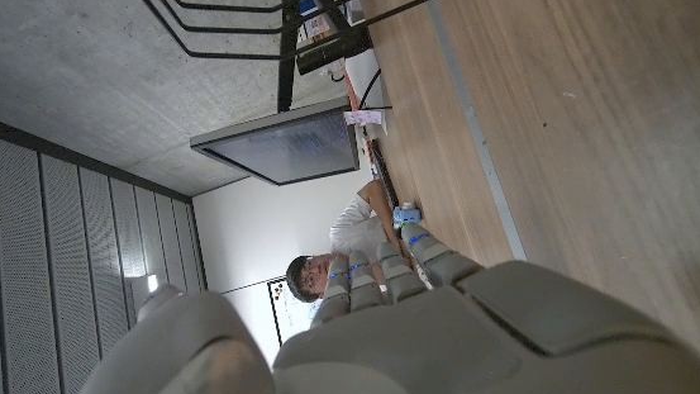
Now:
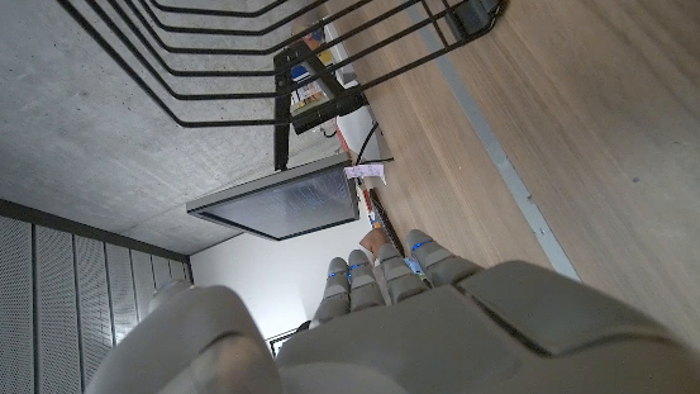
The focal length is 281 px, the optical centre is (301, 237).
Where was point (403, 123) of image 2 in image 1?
[400, 69]
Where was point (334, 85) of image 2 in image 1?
[341, 21]
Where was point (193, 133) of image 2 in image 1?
[195, 67]
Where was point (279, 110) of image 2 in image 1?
[284, 44]
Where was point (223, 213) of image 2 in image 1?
[226, 152]
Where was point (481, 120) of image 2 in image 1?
[457, 70]
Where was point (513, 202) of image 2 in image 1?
[474, 146]
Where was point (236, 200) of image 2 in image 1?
[238, 138]
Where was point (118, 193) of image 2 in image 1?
[121, 126]
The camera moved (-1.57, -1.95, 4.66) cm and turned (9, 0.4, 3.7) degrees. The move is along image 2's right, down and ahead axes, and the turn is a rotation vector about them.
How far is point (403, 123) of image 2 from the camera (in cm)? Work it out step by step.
Same point in image 1: (400, 69)
Lens distortion: small, but non-square pixels can throw off triangulation
Estimated depth ~ 41.5 cm
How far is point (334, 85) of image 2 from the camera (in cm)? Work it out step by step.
Same point in image 1: (341, 21)
Lens distortion: small, but non-square pixels can throw off triangulation
Estimated depth ~ 65.0 cm
